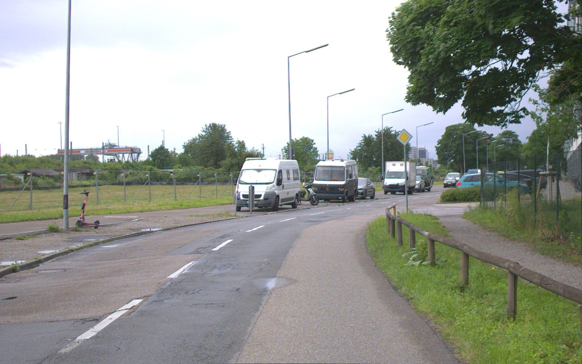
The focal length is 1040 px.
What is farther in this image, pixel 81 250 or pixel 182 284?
pixel 81 250

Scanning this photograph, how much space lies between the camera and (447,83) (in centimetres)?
2481

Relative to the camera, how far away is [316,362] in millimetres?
8231

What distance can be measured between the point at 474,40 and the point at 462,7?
1.67m

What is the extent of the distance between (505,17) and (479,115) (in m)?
5.58

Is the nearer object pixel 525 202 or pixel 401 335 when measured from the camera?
pixel 401 335

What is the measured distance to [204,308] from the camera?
11800mm

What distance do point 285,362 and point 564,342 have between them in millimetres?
2191

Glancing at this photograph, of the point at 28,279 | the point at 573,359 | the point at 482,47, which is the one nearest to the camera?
the point at 573,359

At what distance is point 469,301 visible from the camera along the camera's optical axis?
37.1 feet

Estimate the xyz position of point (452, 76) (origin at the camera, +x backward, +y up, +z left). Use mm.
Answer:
(-23877, 2316, -3765)

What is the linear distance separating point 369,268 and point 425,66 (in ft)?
29.1

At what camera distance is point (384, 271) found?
16.4m

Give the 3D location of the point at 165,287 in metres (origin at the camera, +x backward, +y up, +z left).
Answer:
(-14.24, -1.48, 1.70)

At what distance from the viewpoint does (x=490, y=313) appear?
9.90m

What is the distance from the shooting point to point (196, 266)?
17.7 m

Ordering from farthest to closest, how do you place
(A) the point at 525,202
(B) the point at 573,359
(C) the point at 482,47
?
(A) the point at 525,202
(C) the point at 482,47
(B) the point at 573,359

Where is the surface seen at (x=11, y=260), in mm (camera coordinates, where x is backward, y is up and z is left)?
(-21239, -1665, 5666)

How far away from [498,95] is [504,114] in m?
1.72

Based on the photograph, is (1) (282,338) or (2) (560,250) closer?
(1) (282,338)

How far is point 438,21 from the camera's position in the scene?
24.1 m

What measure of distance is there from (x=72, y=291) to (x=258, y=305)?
12.3ft

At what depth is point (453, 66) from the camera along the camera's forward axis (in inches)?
947
